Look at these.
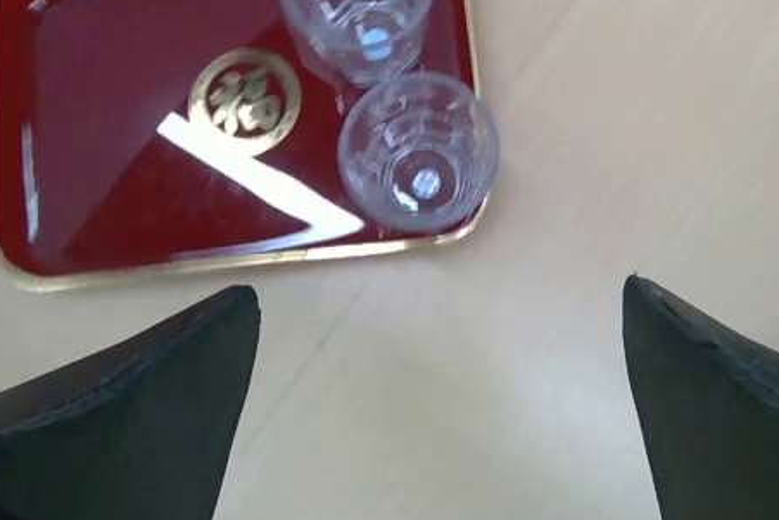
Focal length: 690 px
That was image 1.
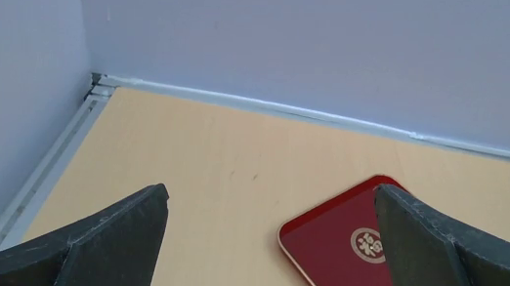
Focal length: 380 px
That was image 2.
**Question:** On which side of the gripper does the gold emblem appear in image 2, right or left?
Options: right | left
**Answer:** right

